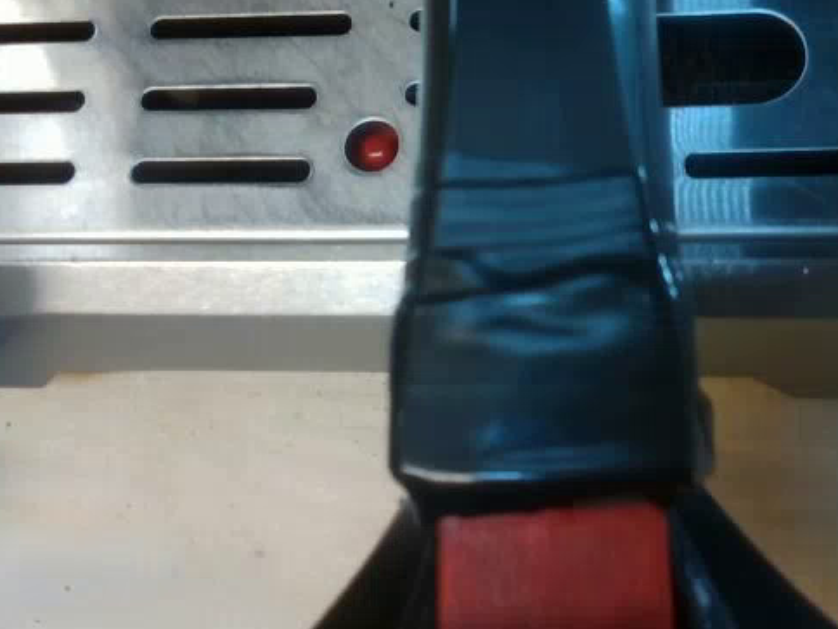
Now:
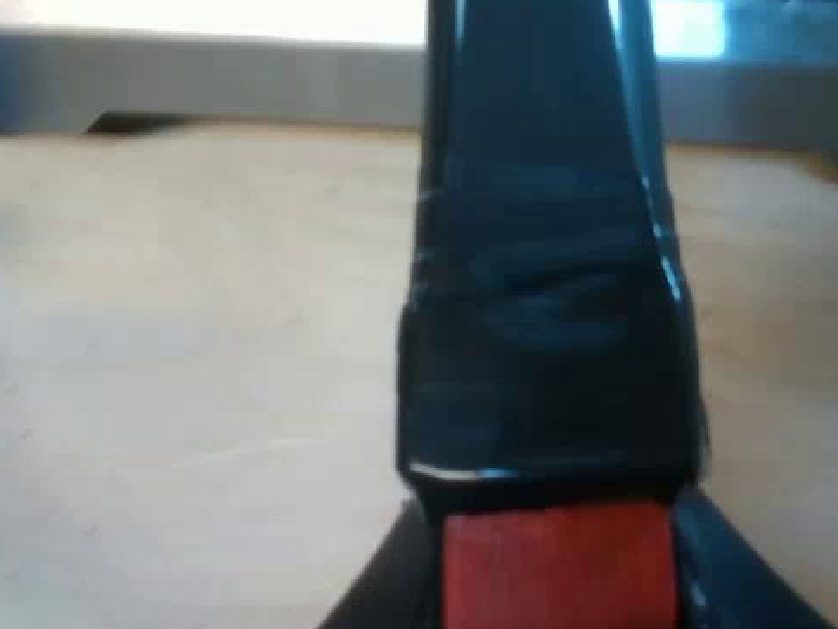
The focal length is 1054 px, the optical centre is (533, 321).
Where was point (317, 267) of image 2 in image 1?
[281, 498]
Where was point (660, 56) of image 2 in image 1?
hidden
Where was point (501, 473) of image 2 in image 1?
moved
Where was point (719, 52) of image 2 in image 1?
hidden
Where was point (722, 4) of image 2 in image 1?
hidden
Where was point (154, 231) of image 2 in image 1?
[124, 467]
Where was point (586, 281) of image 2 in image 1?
moved
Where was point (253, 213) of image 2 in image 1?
[218, 445]
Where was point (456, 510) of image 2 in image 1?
on the gripper
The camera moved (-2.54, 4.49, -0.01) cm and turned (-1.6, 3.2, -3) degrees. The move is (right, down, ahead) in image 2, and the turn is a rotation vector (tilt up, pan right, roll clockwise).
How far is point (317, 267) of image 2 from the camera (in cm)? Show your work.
In image 1: (281, 498)
Lens distortion: small
Without the rotation = (281, 498) rotated by (1.6, -3.2, 3) degrees = (211, 455)
Shift in y = 455 − 267 = 188 px
Pixels from centre = 455 − 321 = 134 px
Depth = (focal length × move down − pixels from centre × move ahead) / shift = (1054 × 4.49 − 134 × (-0.01)) / 188 = (4732.46 − (-1.34)) / 188 = 4733.8 / 188 = 25.2 cm
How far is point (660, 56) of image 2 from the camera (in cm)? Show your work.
In image 1: hidden, so can't triangulate
Depth ≈ 20.4 cm
